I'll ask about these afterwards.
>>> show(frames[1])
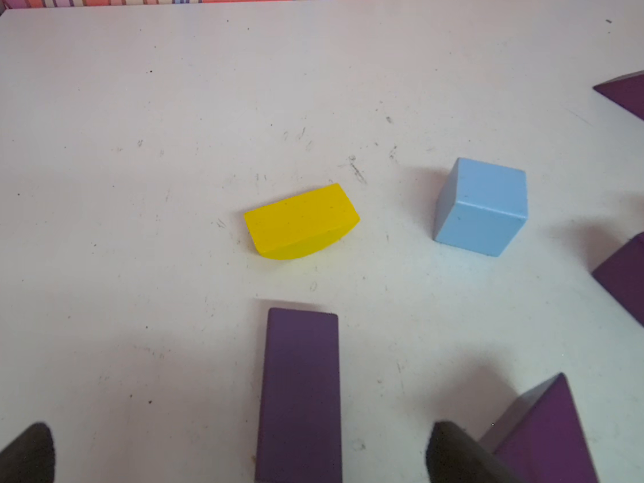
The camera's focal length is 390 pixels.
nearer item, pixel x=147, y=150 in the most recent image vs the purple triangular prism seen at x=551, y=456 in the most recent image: the purple triangular prism seen at x=551, y=456 in the most recent image
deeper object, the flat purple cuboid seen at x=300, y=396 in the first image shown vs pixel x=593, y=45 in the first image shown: pixel x=593, y=45 in the first image shown
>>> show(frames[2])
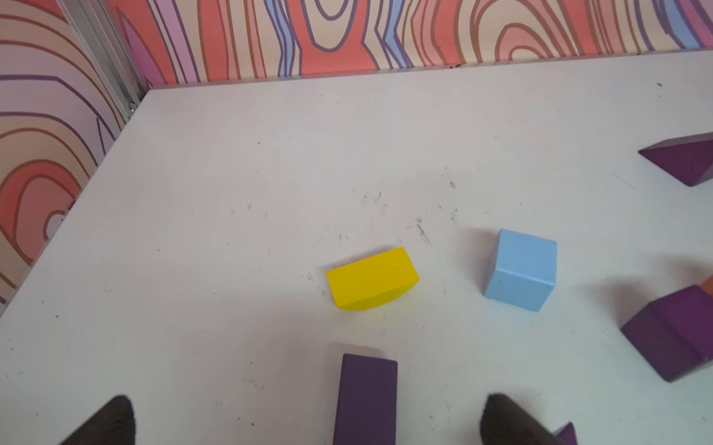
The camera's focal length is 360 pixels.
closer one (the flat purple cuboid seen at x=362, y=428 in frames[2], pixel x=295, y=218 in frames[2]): the flat purple cuboid seen at x=362, y=428 in frames[2]
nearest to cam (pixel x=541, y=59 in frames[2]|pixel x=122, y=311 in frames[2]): pixel x=122, y=311 in frames[2]
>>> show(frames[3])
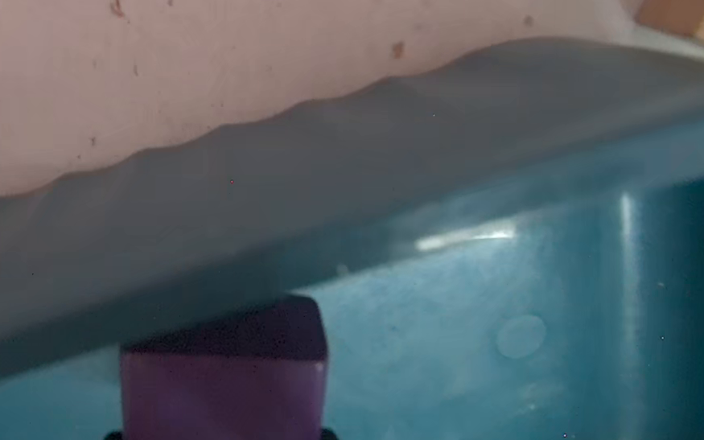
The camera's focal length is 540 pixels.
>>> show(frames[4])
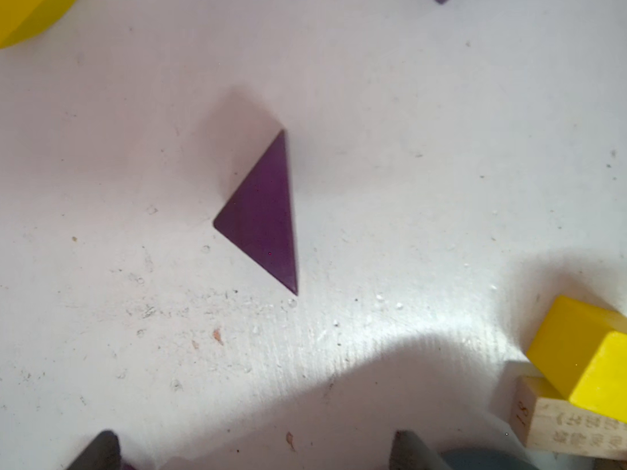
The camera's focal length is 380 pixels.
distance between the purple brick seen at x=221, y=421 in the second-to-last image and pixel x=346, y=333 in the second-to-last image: 6.2 cm
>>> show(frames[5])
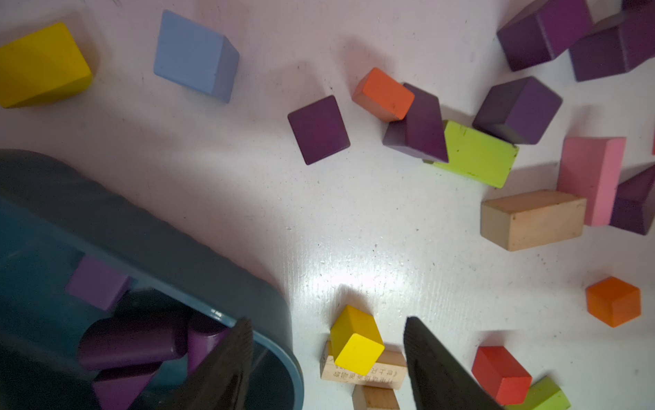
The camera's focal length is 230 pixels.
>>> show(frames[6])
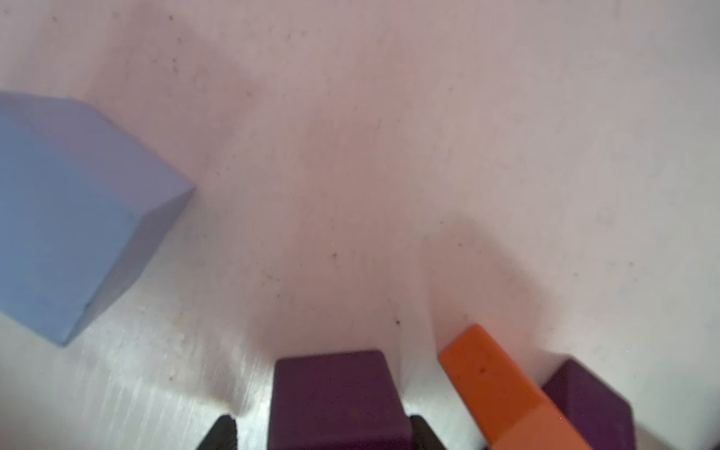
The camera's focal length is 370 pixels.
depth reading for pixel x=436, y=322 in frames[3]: 14.5 cm
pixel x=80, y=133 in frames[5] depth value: 14.6 cm
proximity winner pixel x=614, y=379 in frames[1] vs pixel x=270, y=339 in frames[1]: pixel x=270, y=339 in frames[1]
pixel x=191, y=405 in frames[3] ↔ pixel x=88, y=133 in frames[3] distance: 5.4 cm
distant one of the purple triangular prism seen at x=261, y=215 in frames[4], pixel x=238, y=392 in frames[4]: pixel x=238, y=392 in frames[4]
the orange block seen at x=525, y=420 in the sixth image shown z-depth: 7.8 cm
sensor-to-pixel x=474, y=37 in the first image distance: 33.5 cm
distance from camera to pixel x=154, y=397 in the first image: 15.1 cm
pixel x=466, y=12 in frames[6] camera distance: 8.7 cm
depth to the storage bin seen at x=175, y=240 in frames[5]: 14.7 cm
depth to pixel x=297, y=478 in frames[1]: 13.4 cm
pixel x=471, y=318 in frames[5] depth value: 21.8 cm
